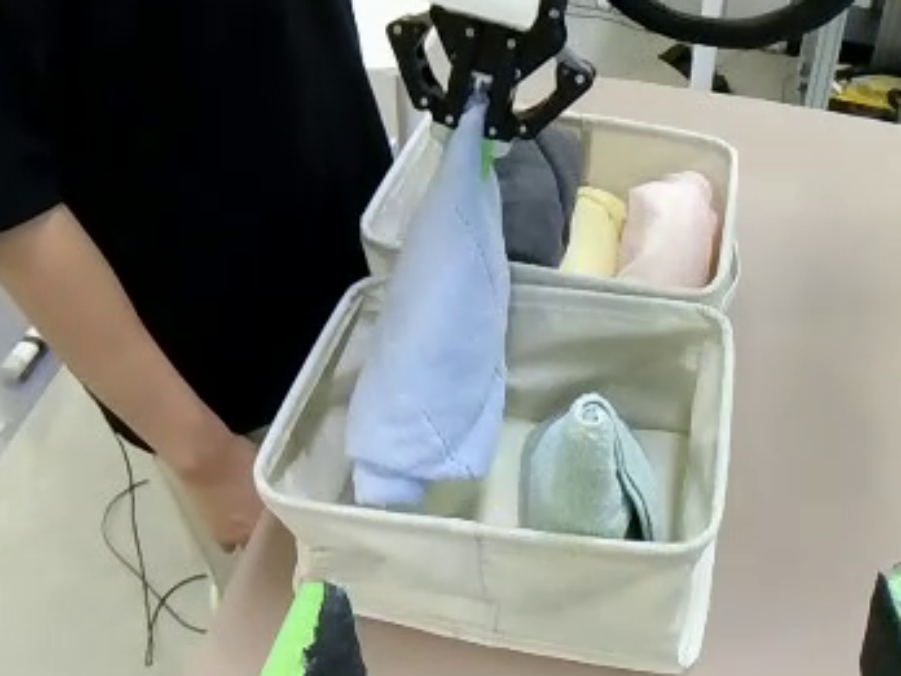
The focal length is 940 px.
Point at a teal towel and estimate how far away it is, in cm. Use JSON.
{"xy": [589, 480], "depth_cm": 51.7}
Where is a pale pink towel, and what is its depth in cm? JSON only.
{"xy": [671, 234], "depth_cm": 76.7}
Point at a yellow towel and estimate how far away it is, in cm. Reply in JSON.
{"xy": [601, 213], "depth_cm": 83.0}
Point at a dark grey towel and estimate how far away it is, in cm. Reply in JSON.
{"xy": [537, 174], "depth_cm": 76.2}
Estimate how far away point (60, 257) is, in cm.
53.9
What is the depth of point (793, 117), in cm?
114.1
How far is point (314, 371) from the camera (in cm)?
62.1
